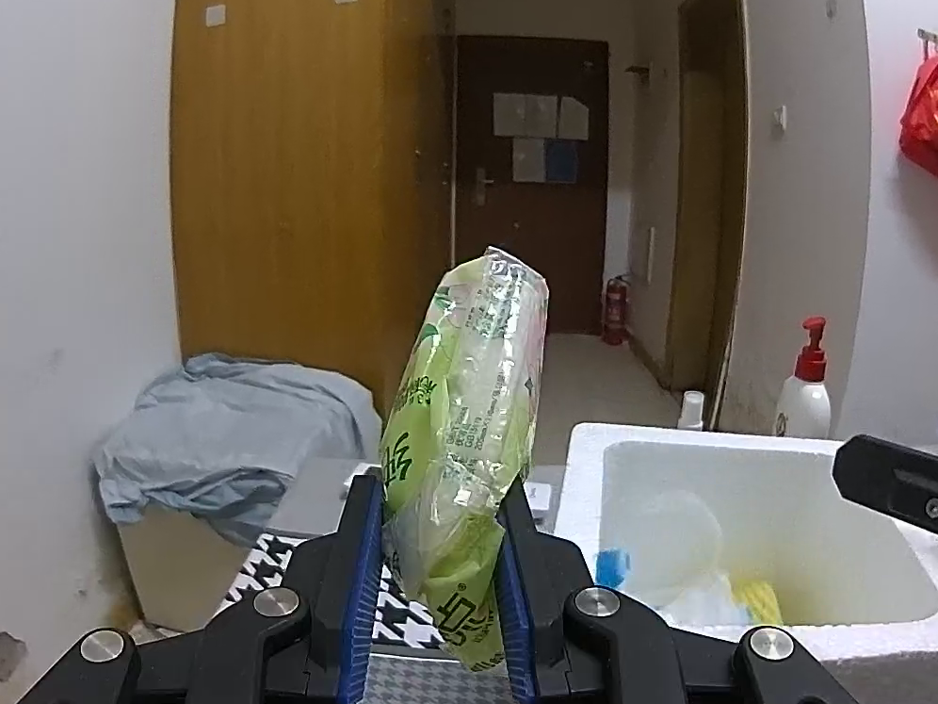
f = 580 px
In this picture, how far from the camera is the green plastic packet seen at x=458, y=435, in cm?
approx. 11.3 cm
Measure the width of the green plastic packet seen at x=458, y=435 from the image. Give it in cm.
approx. 3.0 cm
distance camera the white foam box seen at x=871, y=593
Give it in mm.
approx. 209 mm
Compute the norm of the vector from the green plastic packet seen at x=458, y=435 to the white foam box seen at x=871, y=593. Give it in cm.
approx. 25.9 cm
